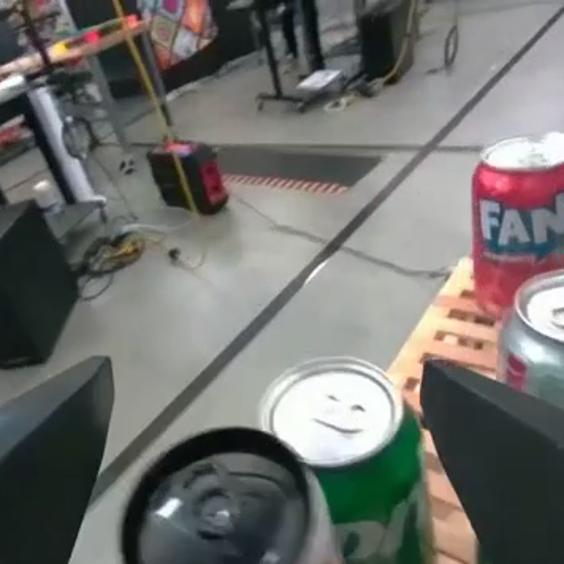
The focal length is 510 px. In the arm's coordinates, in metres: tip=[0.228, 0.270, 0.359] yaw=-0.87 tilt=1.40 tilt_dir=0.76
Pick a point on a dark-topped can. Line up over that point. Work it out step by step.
Dark-topped can: pixel (221, 506)
Where the gripper would land: (313, 506)
Error right in the image ≈ -0.023 m
Error up in the image ≈ 0.002 m
Image right, in the arm's axes = (cos(yaw), sin(yaw)) = (cos(-0.87), sin(-0.87)) = (0.645, -0.764)
Image up, in the arm's axes = (-sin(yaw), cos(yaw)) = (0.764, 0.645)
Move = error right × image right + error up × image up = -0.023 × (0.645, -0.764) + 0.002 × (0.764, 0.645) = (-0.013, 0.019) m
Target = tip + move = (0.228, 0.270) + (-0.013, 0.019) = (0.215, 0.289) m
Length of the move = √((-0.013)² + 0.019²) = 0.023 m
Lined up to begin with (within 0.02 m)? 0.023 ≥ 0.02, so no
